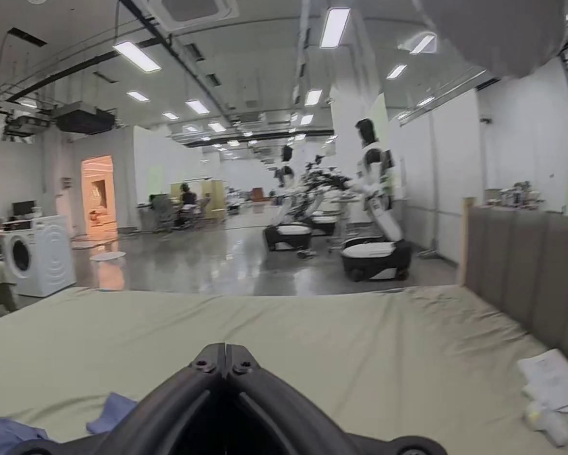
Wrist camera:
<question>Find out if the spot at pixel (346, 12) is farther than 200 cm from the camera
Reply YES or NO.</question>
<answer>YES</answer>
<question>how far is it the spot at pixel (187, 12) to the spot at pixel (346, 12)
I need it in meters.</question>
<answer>Roughly 2.255 m in a straight line.</answer>
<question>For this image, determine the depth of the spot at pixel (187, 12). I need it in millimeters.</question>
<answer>About 2655 mm from the camera.</answer>
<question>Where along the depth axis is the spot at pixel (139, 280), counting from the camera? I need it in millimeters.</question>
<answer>I'd say 3034 mm.</answer>
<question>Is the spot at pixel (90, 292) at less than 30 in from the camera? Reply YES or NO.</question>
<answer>NO</answer>
